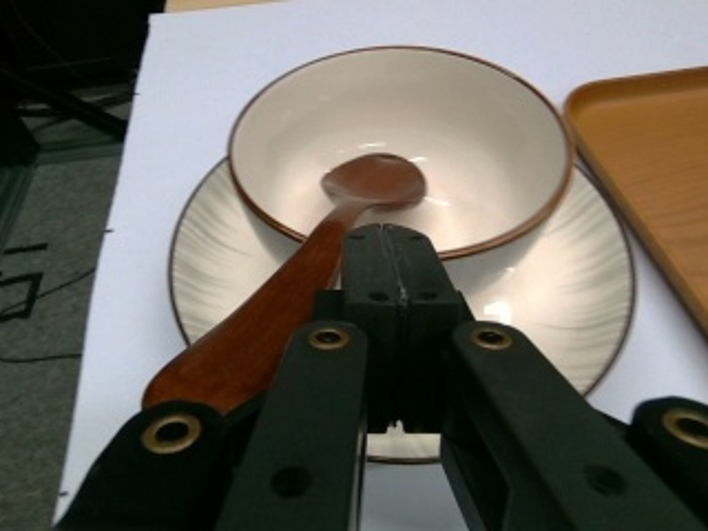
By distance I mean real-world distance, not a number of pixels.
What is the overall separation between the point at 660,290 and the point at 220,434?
21.0 cm

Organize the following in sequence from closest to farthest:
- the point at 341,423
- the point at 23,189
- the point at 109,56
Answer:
the point at 341,423, the point at 23,189, the point at 109,56

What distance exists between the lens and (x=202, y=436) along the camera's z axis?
0.194ft

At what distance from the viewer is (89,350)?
0.648ft

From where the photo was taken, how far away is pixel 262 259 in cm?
21.5

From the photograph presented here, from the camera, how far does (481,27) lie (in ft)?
1.164

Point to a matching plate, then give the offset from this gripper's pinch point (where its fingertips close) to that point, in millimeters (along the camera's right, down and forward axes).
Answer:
(565,299), offset (76, 12, 81)

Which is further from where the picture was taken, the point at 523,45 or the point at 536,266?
the point at 523,45

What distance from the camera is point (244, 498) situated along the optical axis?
0.048 meters

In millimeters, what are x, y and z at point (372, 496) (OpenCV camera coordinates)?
(6, 76, 158)

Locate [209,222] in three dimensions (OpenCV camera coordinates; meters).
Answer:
(-0.064, -0.019, 0.211)

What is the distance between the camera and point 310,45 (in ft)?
1.139

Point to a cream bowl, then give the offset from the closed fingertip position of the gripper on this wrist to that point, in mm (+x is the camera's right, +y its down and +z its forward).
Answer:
(456,133), offset (35, -59, 95)

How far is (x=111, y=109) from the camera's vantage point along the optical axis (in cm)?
141.6

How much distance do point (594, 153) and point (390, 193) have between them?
123 millimetres

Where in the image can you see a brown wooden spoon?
(268,321)

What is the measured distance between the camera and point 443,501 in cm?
15.7

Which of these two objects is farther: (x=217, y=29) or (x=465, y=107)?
(x=217, y=29)

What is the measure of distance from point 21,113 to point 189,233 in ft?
4.888

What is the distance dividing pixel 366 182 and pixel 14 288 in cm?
111.7
